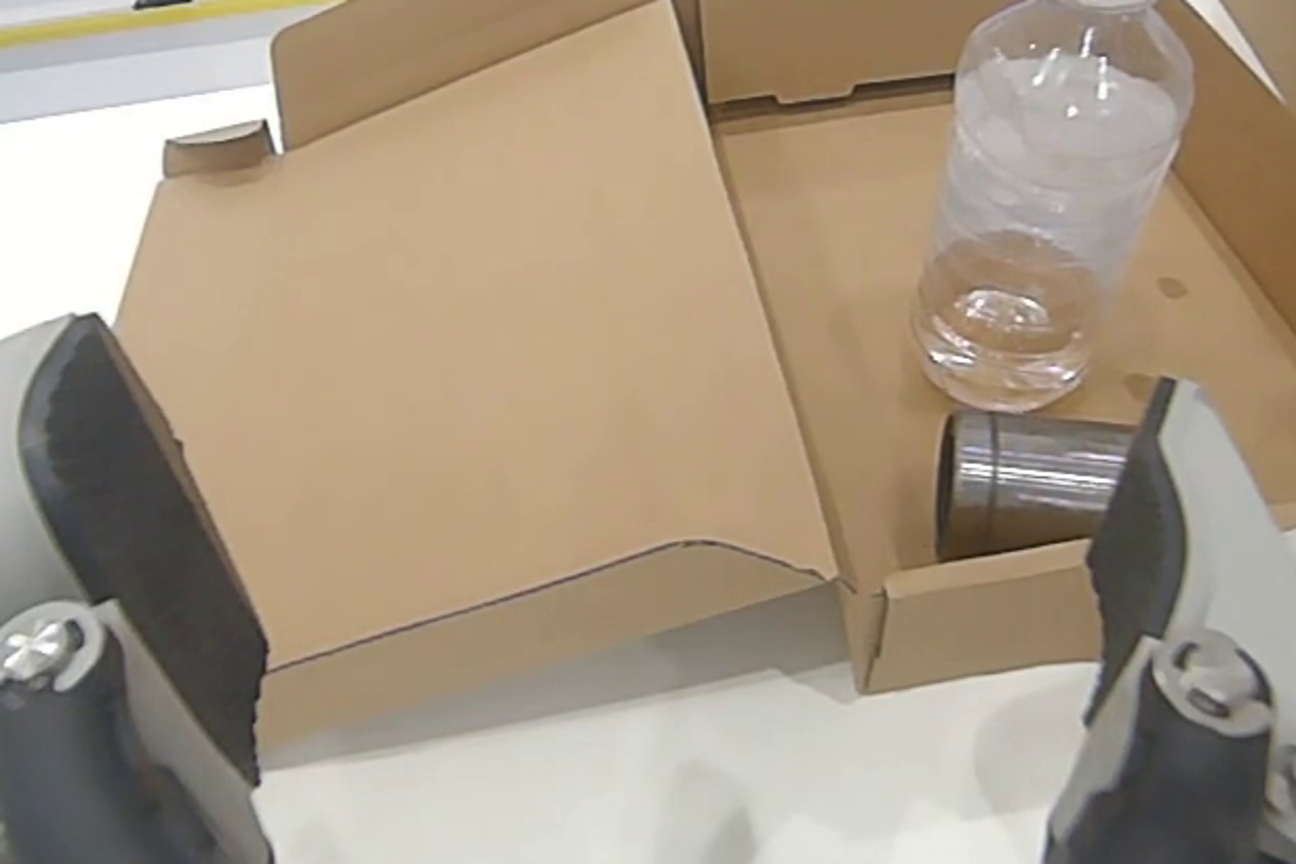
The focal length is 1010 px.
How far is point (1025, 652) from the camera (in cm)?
29.7
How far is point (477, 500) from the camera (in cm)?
31.8
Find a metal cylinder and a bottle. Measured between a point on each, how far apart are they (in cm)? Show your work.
Metal cylinder: pixel (1018, 483), depth ~ 29.6 cm
Bottle: pixel (1073, 89), depth ~ 27.8 cm
Offset across the image ~ 11.2 cm
Depth offset = 29.6 - 27.8 = 1.8 cm
Total distance = sqrt(offset across the image**2 + depth offset**2) = sqrt(11.2**2 + 1.8**2) = 11.3 cm
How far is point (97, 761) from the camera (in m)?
0.079
